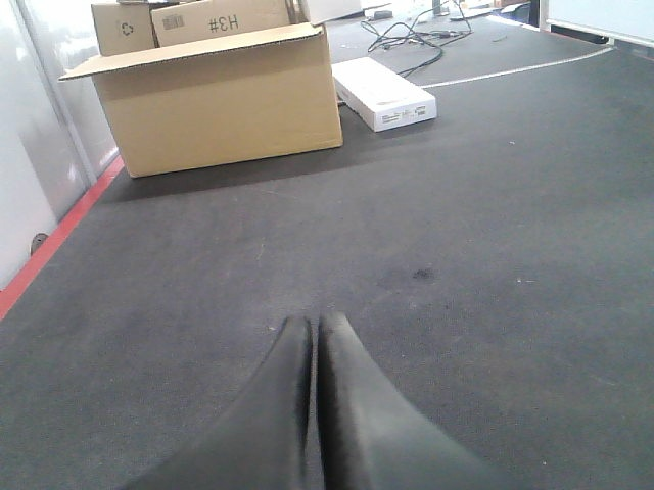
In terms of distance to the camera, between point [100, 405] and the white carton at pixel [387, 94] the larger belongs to the white carton at pixel [387, 94].
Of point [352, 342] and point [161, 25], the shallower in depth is point [352, 342].
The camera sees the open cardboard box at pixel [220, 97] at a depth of 974 millimetres.
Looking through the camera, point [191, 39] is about 959 millimetres away.
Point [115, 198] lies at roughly 990 millimetres from the camera.
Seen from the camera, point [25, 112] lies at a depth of 940 millimetres.
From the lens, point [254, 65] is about 947 millimetres away.
